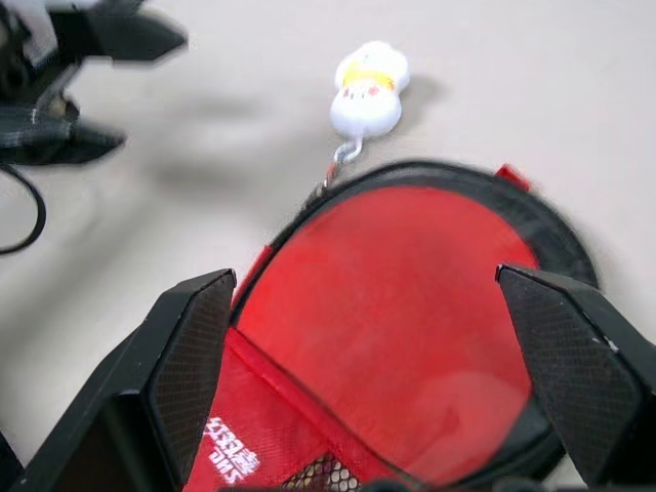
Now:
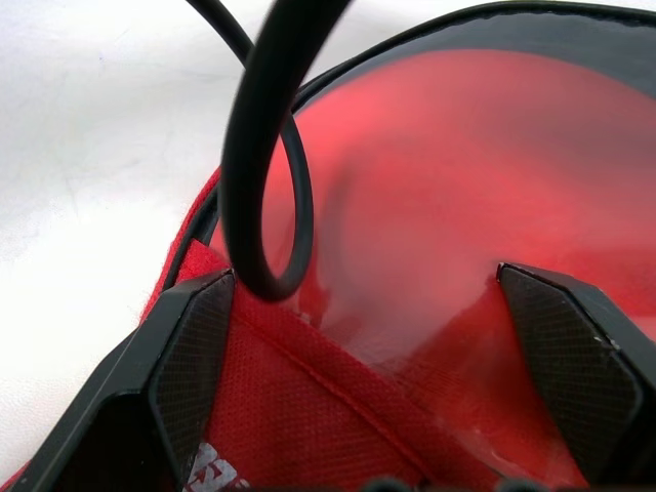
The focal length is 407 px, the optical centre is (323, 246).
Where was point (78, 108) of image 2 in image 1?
[168, 240]
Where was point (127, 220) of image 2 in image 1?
hidden
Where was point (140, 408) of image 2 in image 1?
on the gripper
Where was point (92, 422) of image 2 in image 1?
on the gripper
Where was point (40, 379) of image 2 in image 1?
hidden
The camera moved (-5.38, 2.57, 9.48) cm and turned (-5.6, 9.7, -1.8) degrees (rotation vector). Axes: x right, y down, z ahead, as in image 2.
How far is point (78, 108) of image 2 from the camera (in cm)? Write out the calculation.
In image 1: (168, 240)
Lens distortion: small
Without the rotation = (168, 240) rotated by (5.6, -9.7, 1.8) degrees = (82, 191)
Shift in y = 191 - 108 = 83 px
Pixels from centre = 191 - 246 = -55 px
Depth = (focal length · move down - pixels from centre · move ahead) / shift = (407 · 2.57 - (-55) · 9.48) / 83 = (1045.99 - (-521.4)) / 83 = 1567.39 / 83 = 18.9 cm
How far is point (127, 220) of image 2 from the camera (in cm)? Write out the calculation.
In image 1: hidden, so can't triangulate
Depth ≈ 14.6 cm
